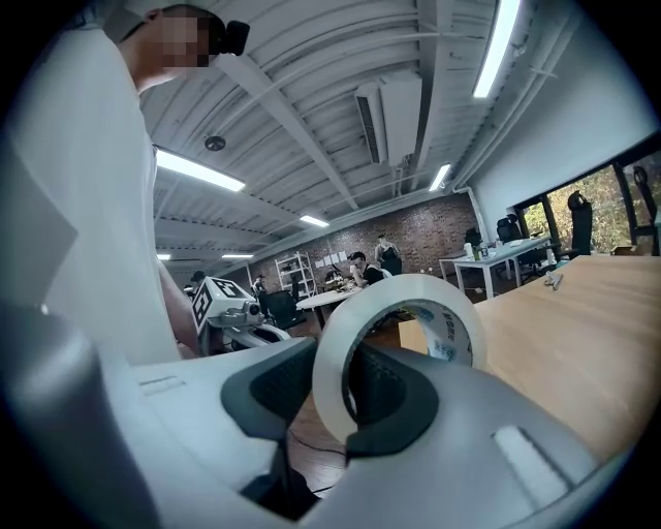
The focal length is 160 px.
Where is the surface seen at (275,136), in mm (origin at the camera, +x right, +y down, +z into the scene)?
(-727, -1575, 1593)

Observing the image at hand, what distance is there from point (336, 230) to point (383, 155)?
9.084 feet

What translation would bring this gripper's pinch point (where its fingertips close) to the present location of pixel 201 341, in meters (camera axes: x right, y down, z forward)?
(-0.186, 0.065, 0.068)

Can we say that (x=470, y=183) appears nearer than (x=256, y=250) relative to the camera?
Yes

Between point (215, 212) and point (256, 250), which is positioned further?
point (256, 250)

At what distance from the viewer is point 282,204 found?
130.29 inches

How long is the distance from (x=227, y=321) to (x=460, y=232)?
5.03 metres

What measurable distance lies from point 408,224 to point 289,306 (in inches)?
146.36

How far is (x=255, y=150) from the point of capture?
1699 millimetres

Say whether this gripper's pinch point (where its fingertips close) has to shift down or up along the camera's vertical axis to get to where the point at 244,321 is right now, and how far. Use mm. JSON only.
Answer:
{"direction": "down", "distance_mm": 36}

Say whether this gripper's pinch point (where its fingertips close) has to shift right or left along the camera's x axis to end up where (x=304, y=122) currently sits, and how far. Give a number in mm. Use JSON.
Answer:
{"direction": "left", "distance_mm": 329}

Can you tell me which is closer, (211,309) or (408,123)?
(211,309)

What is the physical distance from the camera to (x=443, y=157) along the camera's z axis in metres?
2.61

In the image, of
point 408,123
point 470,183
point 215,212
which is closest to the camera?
point 408,123

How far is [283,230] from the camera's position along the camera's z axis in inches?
185.35

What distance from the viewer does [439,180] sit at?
260.7 cm

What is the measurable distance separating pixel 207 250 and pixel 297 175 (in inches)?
164.00

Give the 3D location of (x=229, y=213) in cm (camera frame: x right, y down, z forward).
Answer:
(-226.4, -105.9, 298.5)

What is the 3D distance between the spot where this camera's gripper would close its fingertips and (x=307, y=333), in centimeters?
305.2

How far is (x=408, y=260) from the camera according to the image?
4.09 m

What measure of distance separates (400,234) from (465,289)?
7.429 ft

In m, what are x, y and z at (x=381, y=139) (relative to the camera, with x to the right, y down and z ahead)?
(0.674, -1.681, 1.782)

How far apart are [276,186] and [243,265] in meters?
3.60

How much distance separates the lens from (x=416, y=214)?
4.00 m

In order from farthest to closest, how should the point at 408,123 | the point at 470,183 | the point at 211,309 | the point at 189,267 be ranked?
the point at 189,267
the point at 470,183
the point at 408,123
the point at 211,309

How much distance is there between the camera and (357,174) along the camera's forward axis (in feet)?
9.52

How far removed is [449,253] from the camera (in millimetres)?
3675
